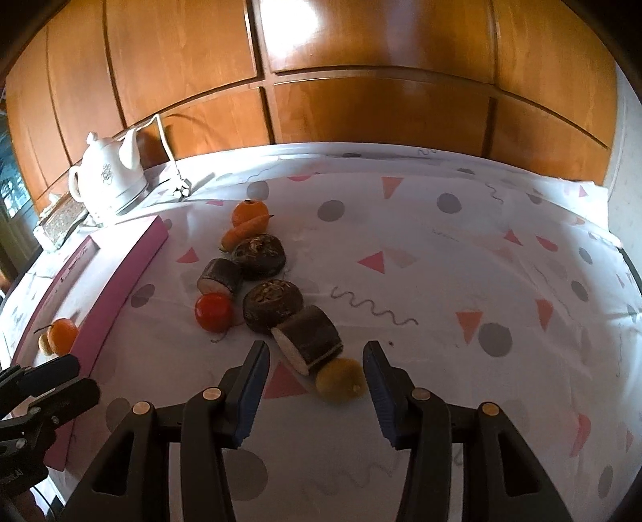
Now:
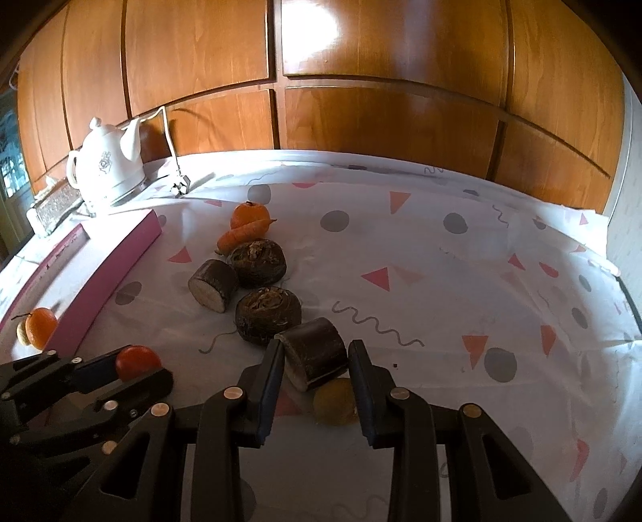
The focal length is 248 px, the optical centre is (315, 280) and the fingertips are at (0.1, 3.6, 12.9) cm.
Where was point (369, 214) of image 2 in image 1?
[363, 201]
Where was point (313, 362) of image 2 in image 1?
[309, 348]
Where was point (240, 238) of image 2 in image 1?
[242, 234]
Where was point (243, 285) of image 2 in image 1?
[248, 277]
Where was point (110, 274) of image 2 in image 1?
[124, 280]
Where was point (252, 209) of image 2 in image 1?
[251, 207]
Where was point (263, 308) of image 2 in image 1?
[267, 301]
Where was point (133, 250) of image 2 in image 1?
[143, 255]
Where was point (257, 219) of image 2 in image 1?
[256, 216]
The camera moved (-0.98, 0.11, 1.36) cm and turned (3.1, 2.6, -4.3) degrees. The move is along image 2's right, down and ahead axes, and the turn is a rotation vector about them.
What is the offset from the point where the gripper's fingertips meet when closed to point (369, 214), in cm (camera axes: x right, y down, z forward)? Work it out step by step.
Same point in image 1: (363, 201)
Lens distortion: too large to triangulate
Depth ≈ 25.2 cm
Right of the camera ≈ 5.7 cm
Down from the camera ≈ -6.9 cm
From the fingertips = (right, down, depth) - fingertips = (5.7, -6.9, 25.2) - (0.1, 3.6, 12.9) = (5.6, -10.5, 12.3) cm
Between the fingers? no
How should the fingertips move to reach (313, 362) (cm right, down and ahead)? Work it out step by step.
Same point in image 1: (309, 348)
Lens distortion: small
Without the rotation = (309, 348) rotated by (-3.1, -2.6, 4.3) degrees = (292, 362)
Shift in x = 292 - 313 = -21 px
Pixels from centre = 292 - 315 = -23 px
Depth = (focal length * move right - pixels from centre * move ahead) / shift = (248 * (-0.98) - (-23) * 1.36) / (-21) = (-243.04 - (-31.28)) / (-21) = -211.76 / (-21) = 10.1 cm
Right of the camera ≈ -0.1 cm
Down from the camera ≈ 3.5 cm
From the fingertips = (right, down, depth) - fingertips = (-0.1, 3.5, 10.1) - (0.1, 3.6, 12.9) = (-0.2, -0.1, -2.8) cm
Between the fingers? maybe
